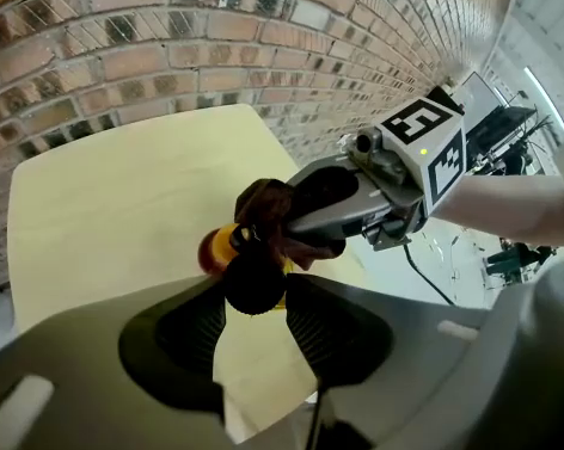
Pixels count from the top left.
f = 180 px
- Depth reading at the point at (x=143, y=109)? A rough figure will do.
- Roughly 25 cm.
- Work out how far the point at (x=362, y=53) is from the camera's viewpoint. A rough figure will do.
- It's roughly 43 cm from the lens.
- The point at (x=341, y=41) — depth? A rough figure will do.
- The depth is 35 cm.
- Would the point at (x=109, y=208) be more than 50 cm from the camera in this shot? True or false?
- false
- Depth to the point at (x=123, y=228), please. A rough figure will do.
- 22 cm.
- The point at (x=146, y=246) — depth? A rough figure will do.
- 23 cm, roughly.
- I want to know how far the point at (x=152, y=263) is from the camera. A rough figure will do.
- Somewhere near 23 cm.
